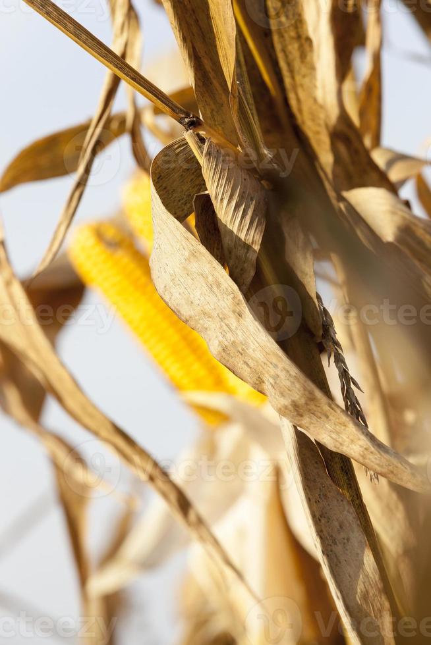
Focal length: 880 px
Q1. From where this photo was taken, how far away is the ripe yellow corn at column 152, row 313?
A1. 0.536m

